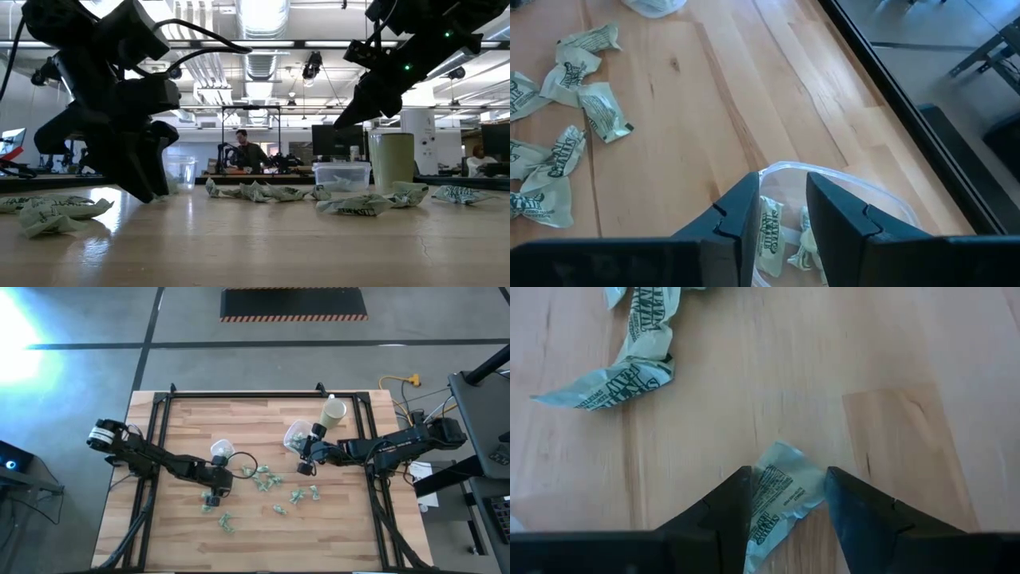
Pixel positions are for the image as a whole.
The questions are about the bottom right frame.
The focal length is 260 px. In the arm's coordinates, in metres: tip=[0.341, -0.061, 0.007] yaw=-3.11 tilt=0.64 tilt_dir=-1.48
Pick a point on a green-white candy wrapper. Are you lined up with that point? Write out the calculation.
Green-white candy wrapper: pixel (781, 495)
Going straight down, the gripper lands at: (790, 477)
Offset right in the image ≈ -0.005 m
Offset up in the image ≈ -0.008 m
Image right, in the arm's axes = (cos(yaw), sin(yaw)) = (cos(-3.11), sin(-3.11)) = (-1.000, -0.032)
Image up, in the arm's axes = (-sin(yaw), cos(yaw)) = (0.032, -1.000)
Move = offset right · image right + offset up · image up = -0.005 · (-1.000, -0.032) + (-0.008) · (0.032, -1.000) = (0.005, 0.008) m
New position = tip + move = (0.341, -0.061) + (0.005, 0.008) = (0.346, -0.053) m
Length of the move = √(0.005² + 0.008²) = 0.009 m
Lined up (within 0.02 m)? 0.009 < 0.02, so yes
